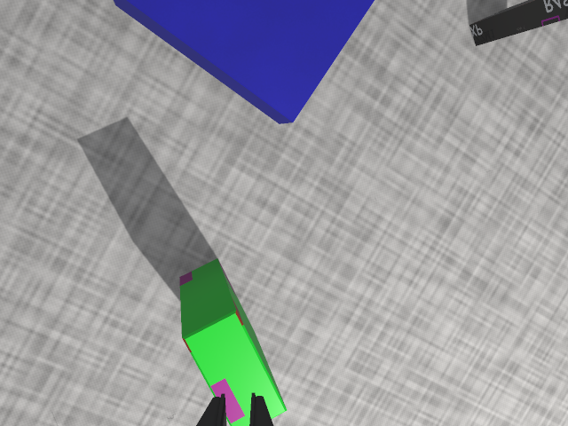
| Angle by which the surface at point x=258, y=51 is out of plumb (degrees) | 90 |
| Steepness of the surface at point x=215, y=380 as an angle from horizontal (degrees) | 0 |
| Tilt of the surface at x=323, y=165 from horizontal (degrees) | 0 |
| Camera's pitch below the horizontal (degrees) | 74 |
